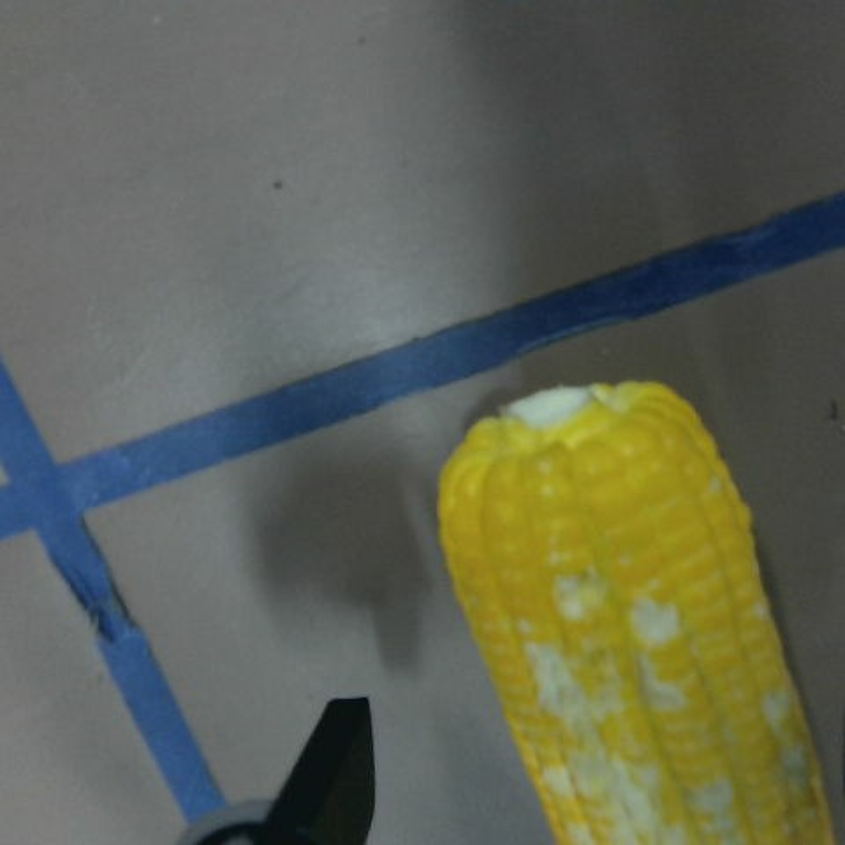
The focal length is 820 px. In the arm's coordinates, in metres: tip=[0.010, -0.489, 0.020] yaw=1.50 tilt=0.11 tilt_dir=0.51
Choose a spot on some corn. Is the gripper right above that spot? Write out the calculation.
Corn: pixel (599, 544)
Where the gripper would land: (603, 718)
Error right in the image ≈ -0.004 m
Error up in the image ≈ 0.049 m
Image right, in the arm's axes = (cos(yaw), sin(yaw)) = (cos(1.50), sin(1.50)) = (0.071, 0.997)
Image up, in the arm's axes = (-sin(yaw), cos(yaw)) = (-0.997, 0.071)
Move = error right * image right + error up * image up = -0.004 * (0.071, 0.997) + 0.049 * (-0.997, 0.071) = (-0.049, -0.001) m
Target = tip + move = (0.010, -0.489) + (-0.049, -0.001) = (-0.039, -0.490) m
Length of the move = sqrt((-0.049)^2 + (-0.001)^2) = 0.049 m
Lined up (within 0.02 m)? 0.049 >= 0.02, so no
